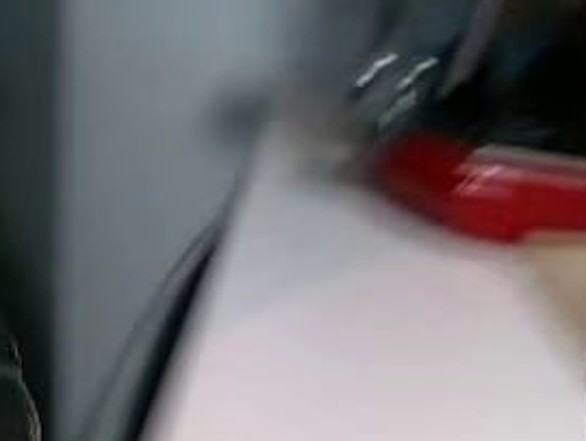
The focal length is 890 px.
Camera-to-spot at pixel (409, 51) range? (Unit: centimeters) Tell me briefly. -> Estimated at 47.3 cm.
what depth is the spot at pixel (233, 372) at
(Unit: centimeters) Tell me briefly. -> Somewhere near 26.8 cm.
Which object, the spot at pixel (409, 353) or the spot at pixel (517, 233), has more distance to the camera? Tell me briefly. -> That's the spot at pixel (517, 233).
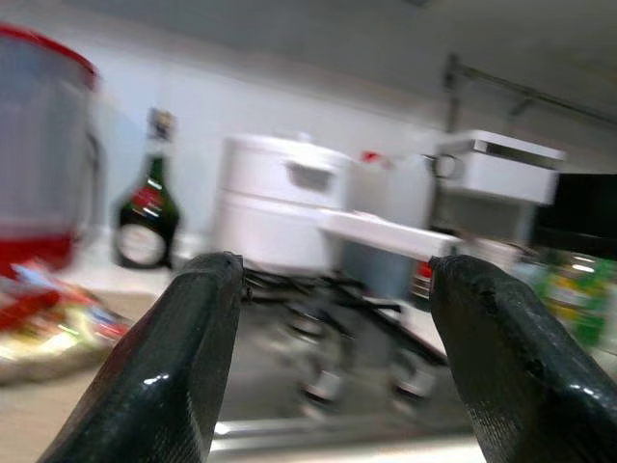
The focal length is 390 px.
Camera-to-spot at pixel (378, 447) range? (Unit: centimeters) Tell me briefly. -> Estimated at 25.7 cm.
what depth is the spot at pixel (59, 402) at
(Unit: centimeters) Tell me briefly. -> Somewhere near 24.4 cm.
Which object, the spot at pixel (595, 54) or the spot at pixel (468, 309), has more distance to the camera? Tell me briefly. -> That's the spot at pixel (595, 54).
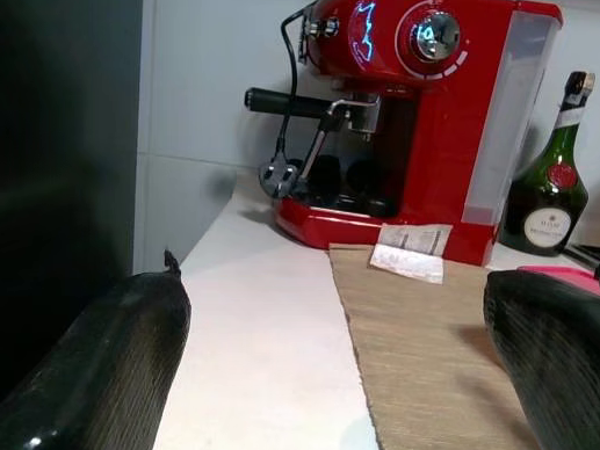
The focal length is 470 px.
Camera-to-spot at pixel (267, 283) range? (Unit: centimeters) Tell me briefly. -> Estimated at 39.3 cm.
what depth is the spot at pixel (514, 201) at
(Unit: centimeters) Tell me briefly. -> Somewhere near 63.8 cm.
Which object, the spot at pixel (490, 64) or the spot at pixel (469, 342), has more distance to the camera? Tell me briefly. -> That's the spot at pixel (490, 64).
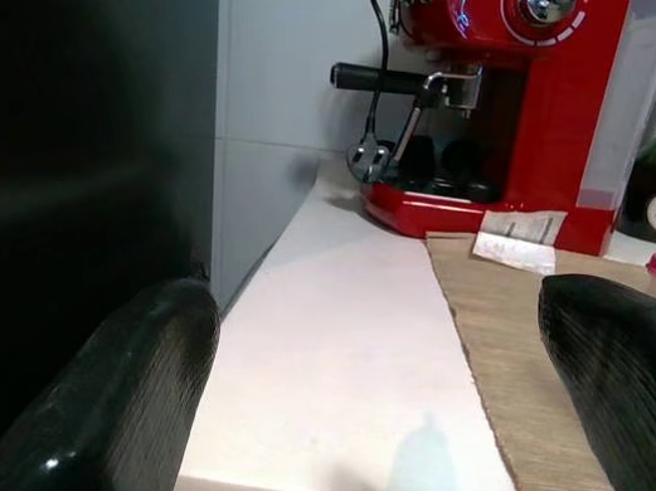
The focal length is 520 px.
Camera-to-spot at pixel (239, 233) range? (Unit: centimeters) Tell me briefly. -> Estimated at 75.6 cm.
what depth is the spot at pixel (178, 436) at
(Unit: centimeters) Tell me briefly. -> Somewhere near 8.1 cm.
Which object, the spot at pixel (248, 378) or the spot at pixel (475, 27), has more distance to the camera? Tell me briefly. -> That's the spot at pixel (475, 27).
